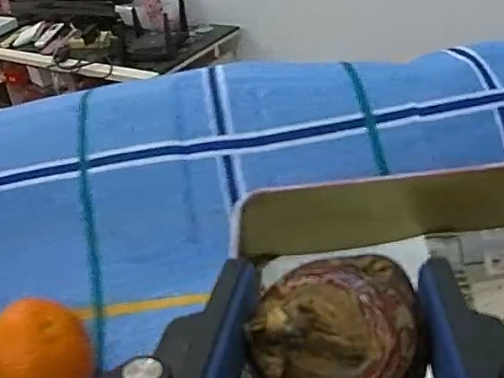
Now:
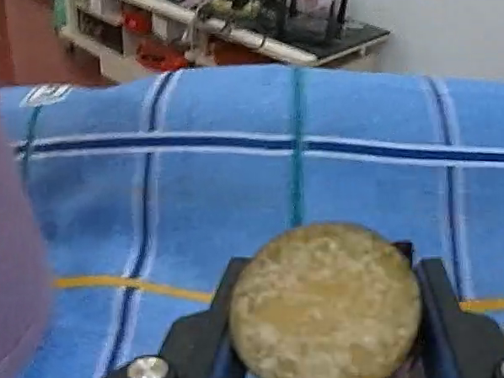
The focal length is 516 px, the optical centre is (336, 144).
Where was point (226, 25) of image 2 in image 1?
[78, 61]
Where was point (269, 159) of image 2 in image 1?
out of view
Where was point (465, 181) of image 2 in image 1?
out of view
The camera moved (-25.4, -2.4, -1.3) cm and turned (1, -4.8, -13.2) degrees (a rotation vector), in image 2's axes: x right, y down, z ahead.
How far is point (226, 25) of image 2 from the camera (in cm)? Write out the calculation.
In image 1: (78, 61)
Lens distortion: too large to triangulate
Estimated depth ≈ 147.0 cm
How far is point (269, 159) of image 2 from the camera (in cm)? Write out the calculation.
In image 1: out of view, so can't triangulate
Estimated depth ≈ 25.8 cm
